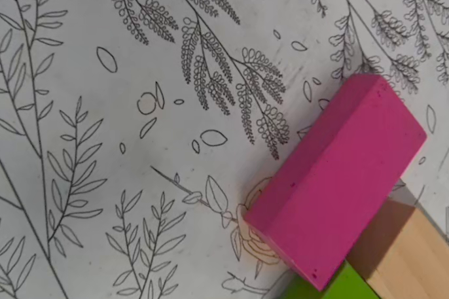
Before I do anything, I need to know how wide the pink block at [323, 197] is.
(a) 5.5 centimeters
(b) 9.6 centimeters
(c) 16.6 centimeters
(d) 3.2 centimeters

(d) 3.2 centimeters

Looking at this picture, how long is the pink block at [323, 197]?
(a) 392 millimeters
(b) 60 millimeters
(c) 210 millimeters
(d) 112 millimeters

(b) 60 millimeters

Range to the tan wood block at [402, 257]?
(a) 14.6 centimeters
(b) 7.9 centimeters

(a) 14.6 centimeters

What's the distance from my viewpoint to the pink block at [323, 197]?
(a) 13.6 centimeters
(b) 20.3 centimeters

(a) 13.6 centimeters

